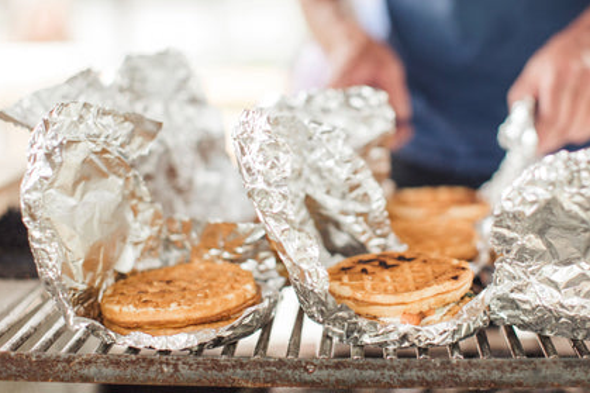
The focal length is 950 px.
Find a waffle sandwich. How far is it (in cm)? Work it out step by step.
Position in the image: (179, 299)
Edges: (100, 310), (258, 288)
Apparent size = √((258 − 100)² + (310 − 288)²) = 160 px
Actual size ≈ 10.3 cm
Depth = focal length × actual size ÷ apparent size = 950 × 10.3 ÷ 160 = 61.2 cm
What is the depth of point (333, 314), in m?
0.59
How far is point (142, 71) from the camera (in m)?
0.78
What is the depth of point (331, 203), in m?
0.69
